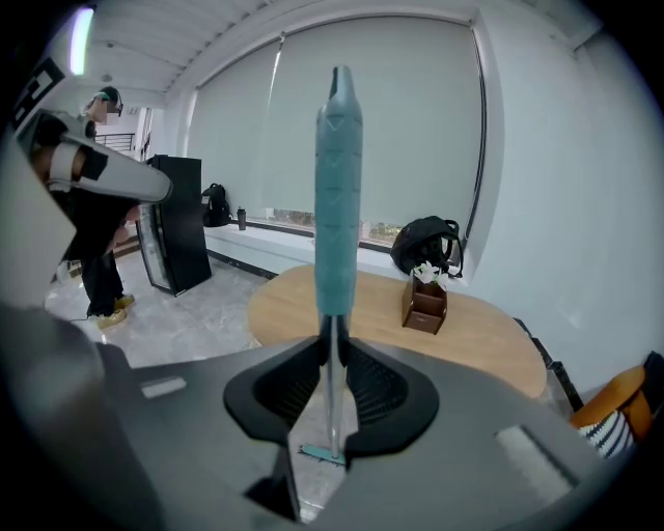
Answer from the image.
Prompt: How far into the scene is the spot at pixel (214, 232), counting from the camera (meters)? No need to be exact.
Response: 1.47 meters.

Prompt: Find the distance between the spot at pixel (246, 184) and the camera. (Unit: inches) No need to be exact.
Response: 54 inches.

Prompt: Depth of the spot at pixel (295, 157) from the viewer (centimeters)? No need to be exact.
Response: 110 centimeters.

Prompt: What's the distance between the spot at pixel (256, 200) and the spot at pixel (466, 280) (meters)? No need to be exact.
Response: 1.84 meters.

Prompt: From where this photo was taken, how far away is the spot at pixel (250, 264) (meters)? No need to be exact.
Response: 1.41 meters.

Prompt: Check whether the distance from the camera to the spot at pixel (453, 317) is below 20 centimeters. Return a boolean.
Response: False

